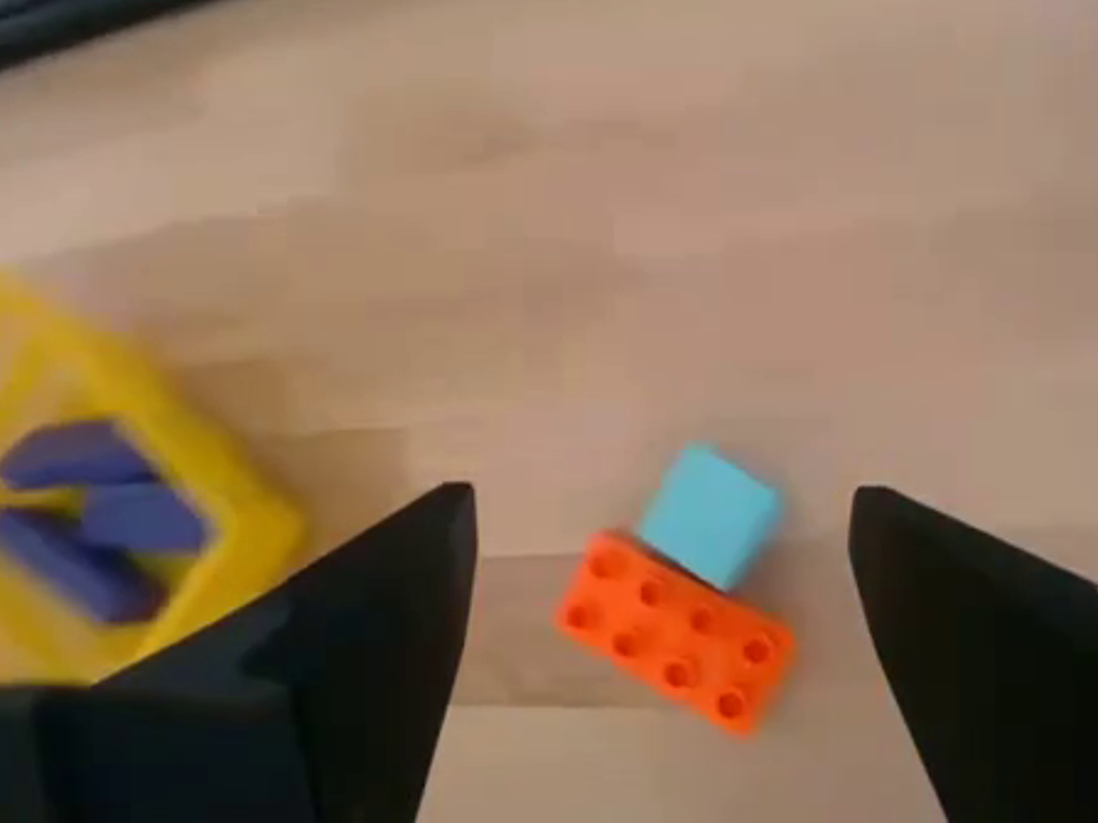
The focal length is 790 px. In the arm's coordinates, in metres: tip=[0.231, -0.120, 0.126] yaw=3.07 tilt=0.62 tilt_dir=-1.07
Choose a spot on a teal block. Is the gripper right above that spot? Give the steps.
Teal block: at (706, 517)
Where the gripper would land: (799, 499)
Error right in the picture ≈ -0.022 m
Error up in the picture ≈ -0.005 m
Picture right, in the arm's axes = (cos(yaw), sin(yaw)) = (cos(3.07), sin(3.07)) = (-0.997, 0.072)
Picture up, in the arm's axes = (-sin(yaw), cos(yaw)) = (-0.072, -0.997)
Move = error right × picture right + error up × picture up = -0.022 × (-0.997, 0.072) + (-0.005) × (-0.072, -0.997) = (0.022, 0.003) m
Goal = tip + move = (0.231, -0.120) + (0.022, 0.003) = (0.253, -0.117) m
Length of the move = √(0.022² + 0.003²) = 0.022 m
Lined up (within 0.02 m)? 0.022 ≥ 0.02, so no
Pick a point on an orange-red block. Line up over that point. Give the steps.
Orange-red block: at (676, 635)
Where the gripper would land: (799, 499)
Error right in the picture ≈ -0.033 m
Error up in the picture ≈ -0.037 m
Picture right, in the arm's axes = (cos(yaw), sin(yaw)) = (cos(3.07), sin(3.07)) = (-0.997, 0.072)
Picture up, in the arm's axes = (-sin(yaw), cos(yaw)) = (-0.072, -0.997)
Move = error right × picture right + error up × picture up = -0.033 × (-0.997, 0.072) + (-0.037) × (-0.072, -0.997) = (0.036, 0.035) m
Goal = tip + move = (0.231, -0.120) + (0.036, 0.035) = (0.267, -0.085) m
Length of the move = √(0.036² + 0.035²) = 0.050 m
Lined up to begin with (within 0.02 m)? 0.050 ≥ 0.02, so no
